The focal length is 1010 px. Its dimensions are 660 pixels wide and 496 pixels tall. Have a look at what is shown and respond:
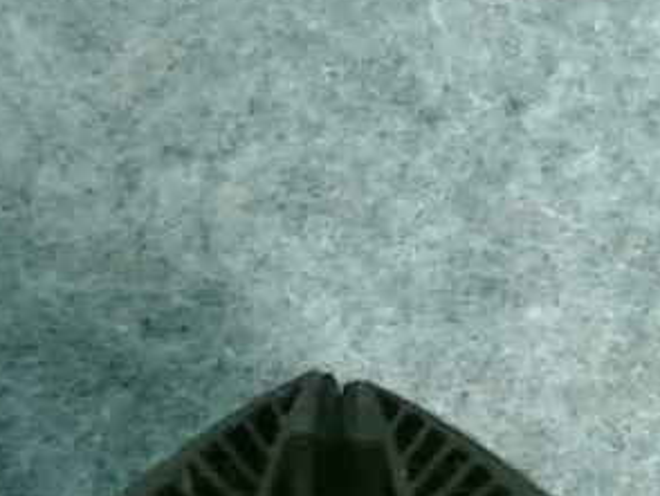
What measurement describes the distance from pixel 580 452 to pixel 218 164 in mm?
70

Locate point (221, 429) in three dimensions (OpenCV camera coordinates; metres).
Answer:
(-0.012, 0.020, 0.113)

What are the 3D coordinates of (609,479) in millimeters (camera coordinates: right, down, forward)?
(43, 35, 153)

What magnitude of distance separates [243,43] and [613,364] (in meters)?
0.077

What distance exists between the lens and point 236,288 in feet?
0.496

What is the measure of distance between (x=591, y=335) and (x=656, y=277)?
1.5 centimetres

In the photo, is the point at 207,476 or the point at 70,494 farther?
the point at 70,494

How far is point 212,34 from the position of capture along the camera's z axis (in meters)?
0.158

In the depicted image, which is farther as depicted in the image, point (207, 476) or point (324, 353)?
point (324, 353)

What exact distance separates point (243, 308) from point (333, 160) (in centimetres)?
2.7

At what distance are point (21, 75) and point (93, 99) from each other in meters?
0.011

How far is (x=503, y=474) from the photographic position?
104 mm

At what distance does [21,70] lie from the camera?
15.4 centimetres

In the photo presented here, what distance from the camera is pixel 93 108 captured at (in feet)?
0.505

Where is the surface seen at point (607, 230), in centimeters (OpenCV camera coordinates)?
(4.4, -0.3, 15.9)

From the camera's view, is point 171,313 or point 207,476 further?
point 171,313

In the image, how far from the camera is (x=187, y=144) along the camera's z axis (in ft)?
0.506

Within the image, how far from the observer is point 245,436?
0.114 m

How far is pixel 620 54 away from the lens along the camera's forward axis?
16.6 centimetres

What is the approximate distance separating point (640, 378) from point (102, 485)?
0.268 feet

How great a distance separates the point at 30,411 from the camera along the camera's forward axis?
0.145 meters
